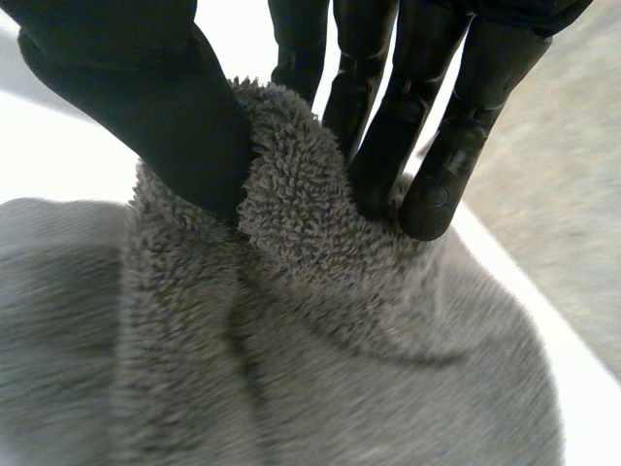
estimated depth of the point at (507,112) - 733 mm
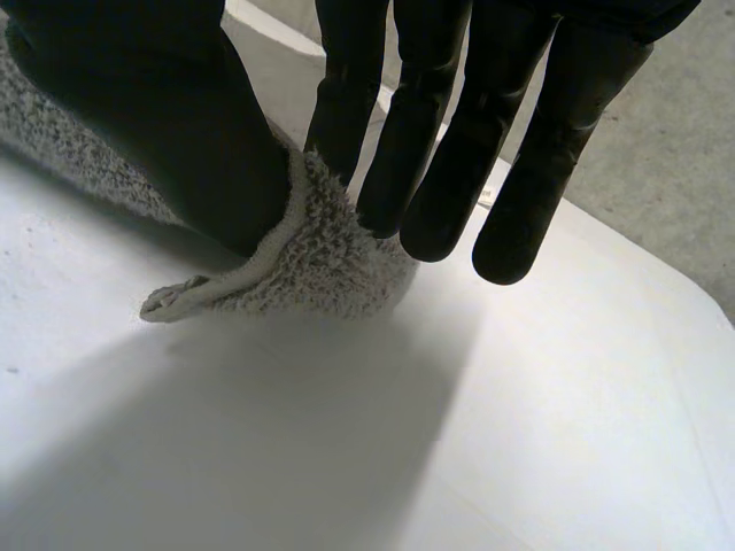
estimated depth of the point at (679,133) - 529 mm
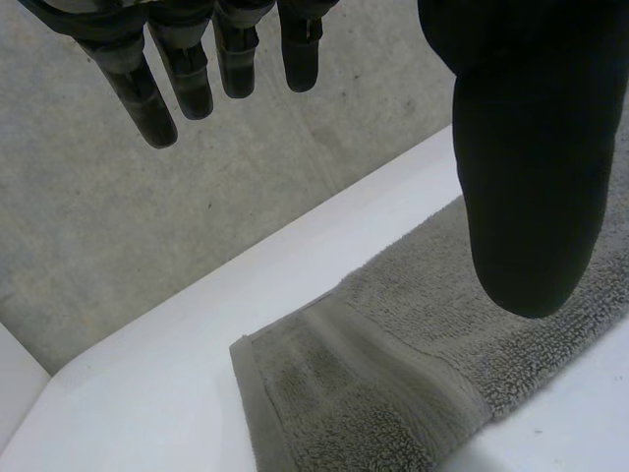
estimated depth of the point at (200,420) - 290 mm
